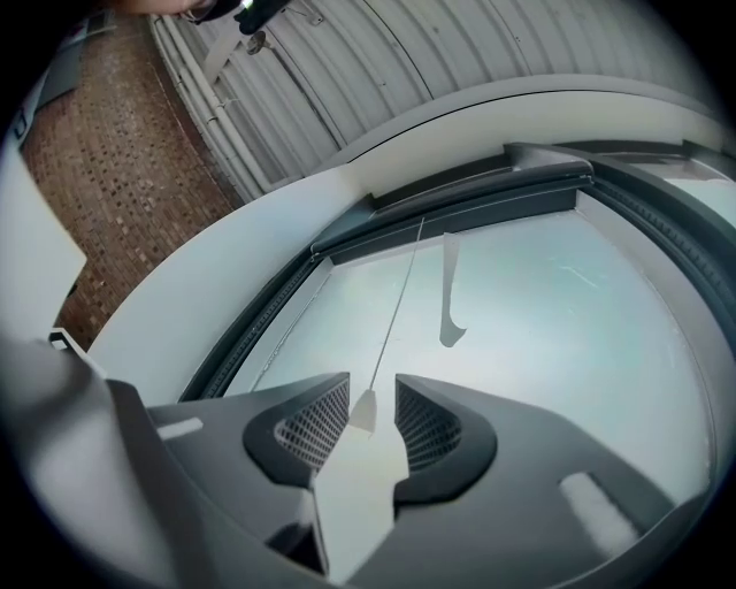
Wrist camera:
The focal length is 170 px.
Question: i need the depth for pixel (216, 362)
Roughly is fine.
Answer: 31 centimetres

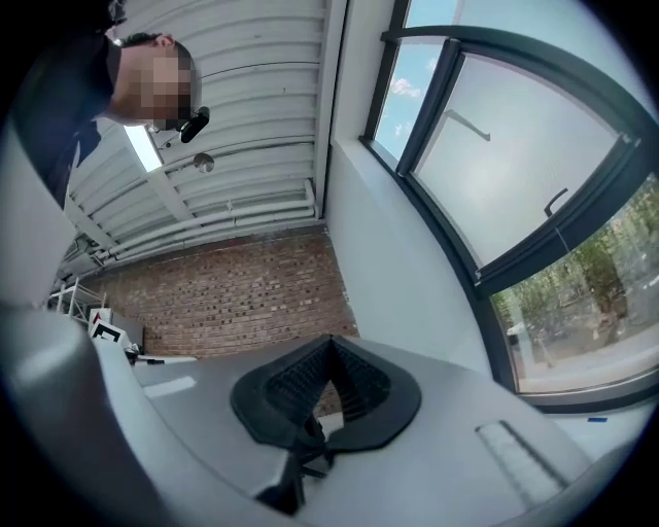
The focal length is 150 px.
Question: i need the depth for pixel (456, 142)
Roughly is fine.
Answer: 53 centimetres

